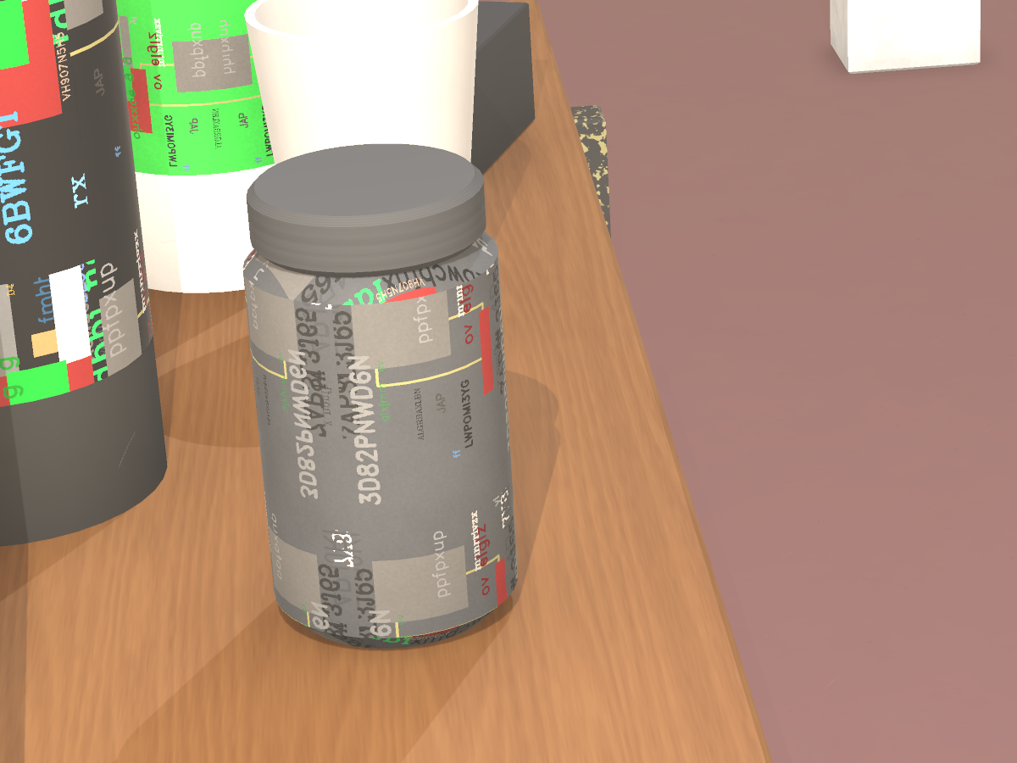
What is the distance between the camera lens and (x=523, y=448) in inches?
32.35

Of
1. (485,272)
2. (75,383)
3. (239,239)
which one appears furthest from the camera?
(239,239)

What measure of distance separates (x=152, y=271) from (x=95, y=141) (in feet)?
0.631

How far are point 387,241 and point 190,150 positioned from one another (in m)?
0.271

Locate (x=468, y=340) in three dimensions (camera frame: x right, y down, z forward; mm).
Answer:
(-9, -10, 689)

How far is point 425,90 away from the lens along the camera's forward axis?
2.838ft

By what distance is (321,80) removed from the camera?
0.860 metres

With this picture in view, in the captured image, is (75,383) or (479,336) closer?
(479,336)

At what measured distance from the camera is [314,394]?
68.7 cm

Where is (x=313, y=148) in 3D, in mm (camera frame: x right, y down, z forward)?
(-58, -69, 873)

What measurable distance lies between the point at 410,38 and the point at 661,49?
3.184 meters

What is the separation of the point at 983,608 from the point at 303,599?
5.925 ft

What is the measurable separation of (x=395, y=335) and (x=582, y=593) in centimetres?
9.8

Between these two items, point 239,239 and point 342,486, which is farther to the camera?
point 239,239

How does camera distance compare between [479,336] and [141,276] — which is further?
[141,276]

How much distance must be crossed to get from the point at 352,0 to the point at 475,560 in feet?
0.868

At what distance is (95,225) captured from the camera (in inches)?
30.18

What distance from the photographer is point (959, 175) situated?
11.375 ft

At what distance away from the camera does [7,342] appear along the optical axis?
76.1 cm

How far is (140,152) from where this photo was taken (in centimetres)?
93.5

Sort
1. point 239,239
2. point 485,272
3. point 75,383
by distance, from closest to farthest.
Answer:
1. point 485,272
2. point 75,383
3. point 239,239

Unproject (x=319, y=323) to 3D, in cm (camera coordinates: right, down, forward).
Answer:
(-4.4, -1.3, 67.9)

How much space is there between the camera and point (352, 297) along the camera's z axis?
67.6 centimetres
